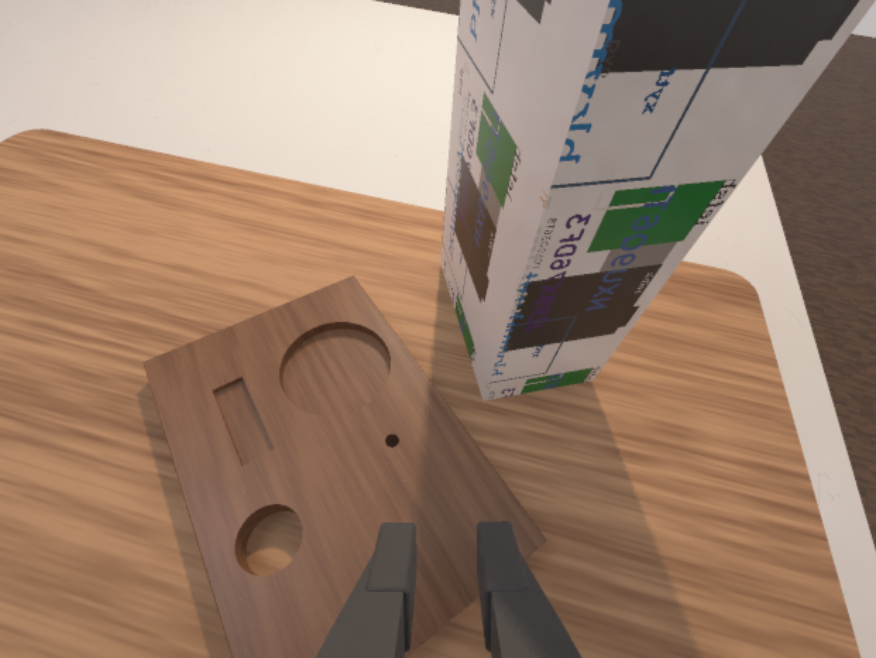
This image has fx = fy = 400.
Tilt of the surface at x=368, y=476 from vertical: 90°
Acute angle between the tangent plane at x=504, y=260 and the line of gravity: 0°
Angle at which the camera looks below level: 53°
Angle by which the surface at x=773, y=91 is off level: 90°
